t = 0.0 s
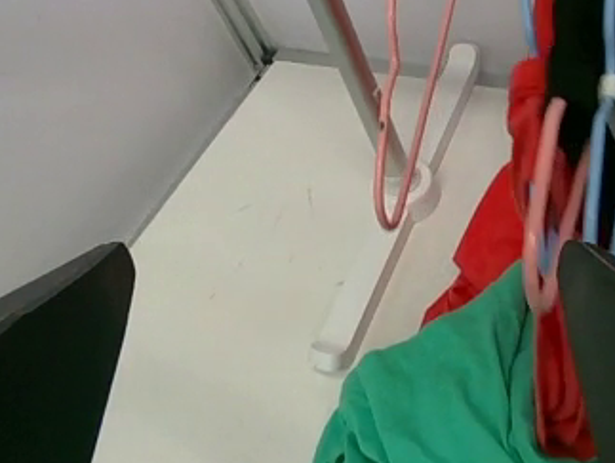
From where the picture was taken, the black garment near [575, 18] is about 23.8 cm away.
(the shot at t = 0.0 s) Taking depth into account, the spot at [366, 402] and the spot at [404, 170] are 22.2 cm apart.
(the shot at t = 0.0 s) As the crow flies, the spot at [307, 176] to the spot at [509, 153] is 21.0 cm.
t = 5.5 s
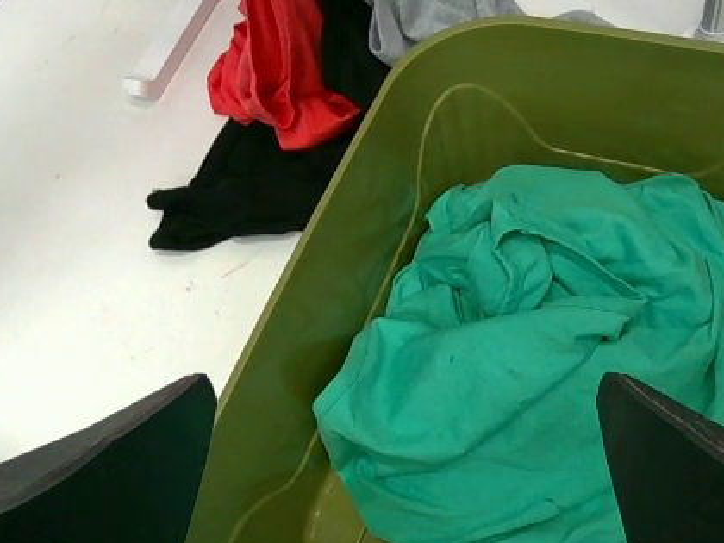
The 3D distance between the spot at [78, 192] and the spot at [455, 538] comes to 49.2 cm.
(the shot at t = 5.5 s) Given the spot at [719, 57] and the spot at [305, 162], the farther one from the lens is the spot at [305, 162].
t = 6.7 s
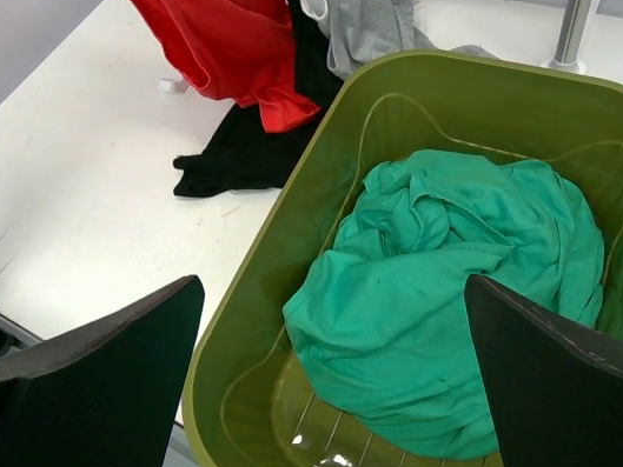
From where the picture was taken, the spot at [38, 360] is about 8.3 cm away.
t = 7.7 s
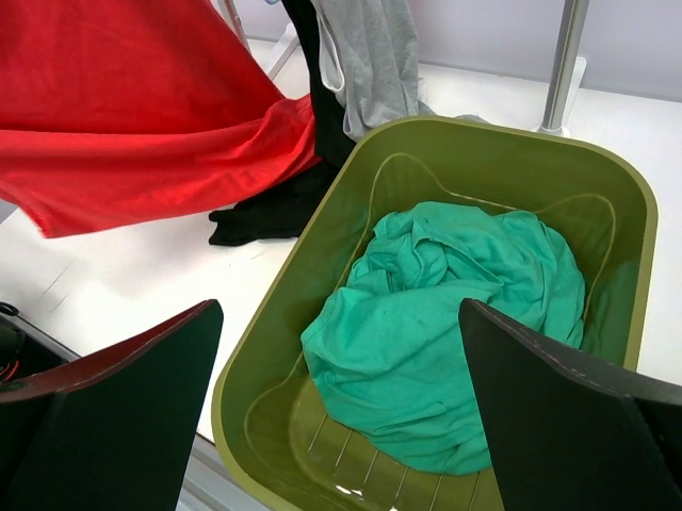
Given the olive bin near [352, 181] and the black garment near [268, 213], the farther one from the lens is the black garment.
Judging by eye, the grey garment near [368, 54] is 51.2 cm from the camera.
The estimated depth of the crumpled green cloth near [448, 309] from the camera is 37.7 cm.
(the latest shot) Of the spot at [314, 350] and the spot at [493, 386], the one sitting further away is the spot at [314, 350].
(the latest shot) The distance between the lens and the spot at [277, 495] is 27.2 cm.
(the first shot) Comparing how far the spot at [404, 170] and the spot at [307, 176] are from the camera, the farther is the spot at [307, 176].
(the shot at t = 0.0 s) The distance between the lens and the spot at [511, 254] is 55.7 cm.
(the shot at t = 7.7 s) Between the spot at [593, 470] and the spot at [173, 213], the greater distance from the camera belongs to the spot at [173, 213].
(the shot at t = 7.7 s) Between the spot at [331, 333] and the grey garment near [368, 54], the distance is 34.6 cm.
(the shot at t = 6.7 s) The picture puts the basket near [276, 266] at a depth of 38.1 cm.
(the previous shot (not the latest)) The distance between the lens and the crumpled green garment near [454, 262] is 35.7 cm.
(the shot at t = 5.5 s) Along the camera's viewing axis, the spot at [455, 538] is 38.0 cm out.
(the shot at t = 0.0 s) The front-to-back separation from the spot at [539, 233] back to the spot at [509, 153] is 45.6 cm.
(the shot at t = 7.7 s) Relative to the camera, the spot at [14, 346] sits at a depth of 55.3 cm.
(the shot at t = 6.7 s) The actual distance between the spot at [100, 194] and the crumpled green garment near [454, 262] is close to 49.2 cm.
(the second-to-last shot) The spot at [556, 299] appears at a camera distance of 37.1 cm.
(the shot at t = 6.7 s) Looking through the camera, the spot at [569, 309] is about 36.5 cm away.
